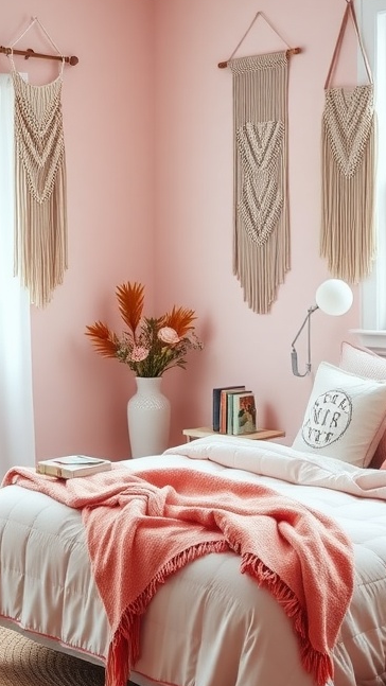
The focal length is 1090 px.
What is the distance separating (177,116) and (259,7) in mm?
738

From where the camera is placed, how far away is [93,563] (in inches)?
123

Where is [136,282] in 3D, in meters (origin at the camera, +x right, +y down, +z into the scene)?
(-0.29, -0.31, 5.62)

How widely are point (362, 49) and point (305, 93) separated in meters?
0.36

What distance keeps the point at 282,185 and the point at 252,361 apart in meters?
0.85

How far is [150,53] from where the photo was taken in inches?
221

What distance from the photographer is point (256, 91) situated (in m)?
5.08

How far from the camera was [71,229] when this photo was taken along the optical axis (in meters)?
5.27

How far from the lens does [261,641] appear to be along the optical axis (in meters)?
2.68

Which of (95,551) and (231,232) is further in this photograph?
(231,232)

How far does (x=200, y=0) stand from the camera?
17.5ft

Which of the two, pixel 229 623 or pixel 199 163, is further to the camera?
pixel 199 163

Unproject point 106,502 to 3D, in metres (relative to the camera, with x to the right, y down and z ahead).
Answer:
(-0.26, 0.48, 3.34)

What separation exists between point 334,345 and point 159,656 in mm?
2155

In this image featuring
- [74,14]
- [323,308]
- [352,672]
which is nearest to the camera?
[352,672]

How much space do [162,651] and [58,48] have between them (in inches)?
126

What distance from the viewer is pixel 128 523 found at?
10.2ft

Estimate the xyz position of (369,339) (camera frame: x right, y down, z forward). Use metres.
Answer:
(0.75, -0.01, 4.64)

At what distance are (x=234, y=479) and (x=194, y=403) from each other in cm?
210

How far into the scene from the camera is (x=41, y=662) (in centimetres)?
370

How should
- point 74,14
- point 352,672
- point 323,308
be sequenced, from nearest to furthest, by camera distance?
1. point 352,672
2. point 323,308
3. point 74,14

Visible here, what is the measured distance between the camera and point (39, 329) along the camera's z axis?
5144 millimetres

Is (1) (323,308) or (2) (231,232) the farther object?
(2) (231,232)
